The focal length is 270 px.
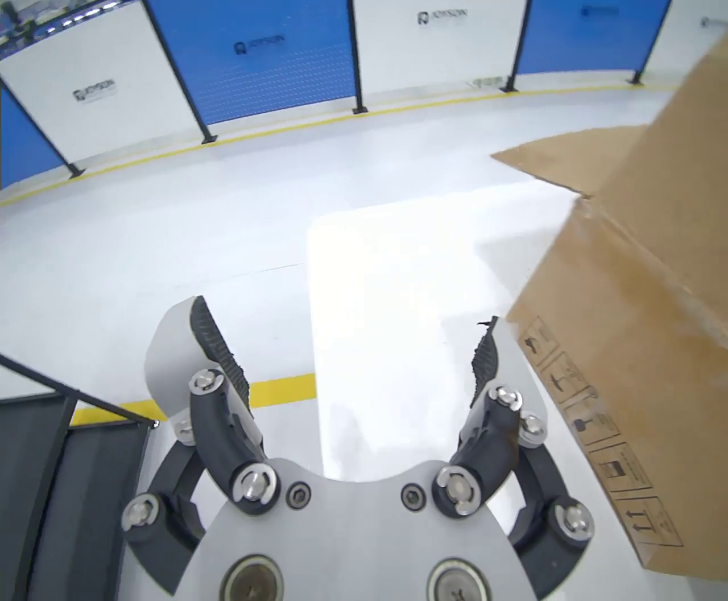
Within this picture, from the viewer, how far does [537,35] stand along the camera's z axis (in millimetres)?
2054

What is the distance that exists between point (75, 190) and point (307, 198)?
2102 mm

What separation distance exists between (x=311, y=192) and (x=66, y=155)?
2.463 meters

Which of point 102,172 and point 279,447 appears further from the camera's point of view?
point 102,172

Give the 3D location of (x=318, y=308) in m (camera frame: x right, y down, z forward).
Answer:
(-0.044, 0.002, 0.343)

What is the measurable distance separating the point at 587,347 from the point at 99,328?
176.0 cm

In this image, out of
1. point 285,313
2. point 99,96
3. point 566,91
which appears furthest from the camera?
point 566,91

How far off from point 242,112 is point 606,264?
287.4cm

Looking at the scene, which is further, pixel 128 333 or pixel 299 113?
pixel 299 113

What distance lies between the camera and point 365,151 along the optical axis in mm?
1936

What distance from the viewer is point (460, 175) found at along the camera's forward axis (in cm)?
165.5

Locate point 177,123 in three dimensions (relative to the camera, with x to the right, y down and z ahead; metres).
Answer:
(-1.516, -1.574, 2.233)

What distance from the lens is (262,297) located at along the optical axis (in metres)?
1.257

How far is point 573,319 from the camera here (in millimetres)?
202

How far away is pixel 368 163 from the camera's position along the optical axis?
6.025ft

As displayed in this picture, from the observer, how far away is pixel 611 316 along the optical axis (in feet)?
0.557

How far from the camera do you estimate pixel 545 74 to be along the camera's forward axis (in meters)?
2.293

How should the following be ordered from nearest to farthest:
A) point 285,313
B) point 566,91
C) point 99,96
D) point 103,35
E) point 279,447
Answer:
point 279,447 < point 285,313 < point 103,35 < point 99,96 < point 566,91

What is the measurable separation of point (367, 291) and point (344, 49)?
101.88 inches

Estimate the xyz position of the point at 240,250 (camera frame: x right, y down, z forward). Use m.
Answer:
(-0.608, -0.299, 1.457)

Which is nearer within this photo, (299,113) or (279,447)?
(279,447)

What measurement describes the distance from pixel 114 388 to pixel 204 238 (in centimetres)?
88.1

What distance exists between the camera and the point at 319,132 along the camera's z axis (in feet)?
7.176
